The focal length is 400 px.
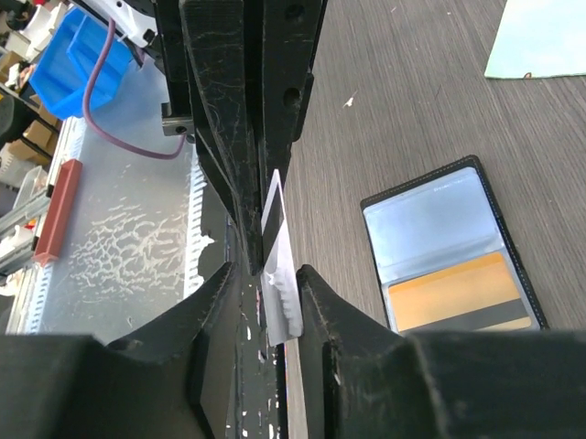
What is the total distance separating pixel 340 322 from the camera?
88mm

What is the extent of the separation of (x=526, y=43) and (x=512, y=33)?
18 mm

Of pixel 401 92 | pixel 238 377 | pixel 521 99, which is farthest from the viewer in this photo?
pixel 401 92

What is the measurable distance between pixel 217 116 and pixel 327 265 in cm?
23.4

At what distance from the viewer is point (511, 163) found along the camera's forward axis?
31.4 centimetres

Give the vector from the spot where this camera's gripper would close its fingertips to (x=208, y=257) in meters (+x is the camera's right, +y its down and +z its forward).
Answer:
(-0.088, 0.024, 0.307)

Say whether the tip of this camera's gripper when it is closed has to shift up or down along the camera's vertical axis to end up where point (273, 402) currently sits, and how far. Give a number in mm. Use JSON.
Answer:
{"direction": "down", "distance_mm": 142}

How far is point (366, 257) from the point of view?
0.35 m

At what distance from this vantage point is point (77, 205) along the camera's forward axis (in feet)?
2.31

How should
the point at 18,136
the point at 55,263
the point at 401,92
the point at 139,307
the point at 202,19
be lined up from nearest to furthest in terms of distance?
the point at 202,19 → the point at 401,92 → the point at 139,307 → the point at 55,263 → the point at 18,136

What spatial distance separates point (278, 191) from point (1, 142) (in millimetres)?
2503

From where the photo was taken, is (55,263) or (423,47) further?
(55,263)

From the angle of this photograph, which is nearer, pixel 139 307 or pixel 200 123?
pixel 200 123

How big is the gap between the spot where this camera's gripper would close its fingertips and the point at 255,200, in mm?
39

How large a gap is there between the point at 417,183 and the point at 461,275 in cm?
9.0

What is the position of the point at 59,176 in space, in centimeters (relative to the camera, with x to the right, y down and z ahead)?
(-44.7, -8.4, 73.4)

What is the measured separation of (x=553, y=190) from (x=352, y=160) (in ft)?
0.56

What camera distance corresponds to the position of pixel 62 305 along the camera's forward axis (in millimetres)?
600

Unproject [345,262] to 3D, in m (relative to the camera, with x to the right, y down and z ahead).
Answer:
(0.047, 0.039, 0.360)

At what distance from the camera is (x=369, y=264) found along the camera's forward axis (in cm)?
34.6

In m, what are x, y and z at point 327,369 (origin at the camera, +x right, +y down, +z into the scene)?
(0.006, 0.024, 0.065)

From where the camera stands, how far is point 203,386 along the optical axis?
0.07 m

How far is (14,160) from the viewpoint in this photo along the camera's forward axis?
3.18 meters

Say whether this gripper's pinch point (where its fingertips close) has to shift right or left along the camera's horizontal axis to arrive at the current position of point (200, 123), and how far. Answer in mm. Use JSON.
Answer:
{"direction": "left", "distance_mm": 35}

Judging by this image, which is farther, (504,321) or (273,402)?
(273,402)

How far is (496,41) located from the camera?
0.36 meters

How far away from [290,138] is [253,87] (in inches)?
1.04
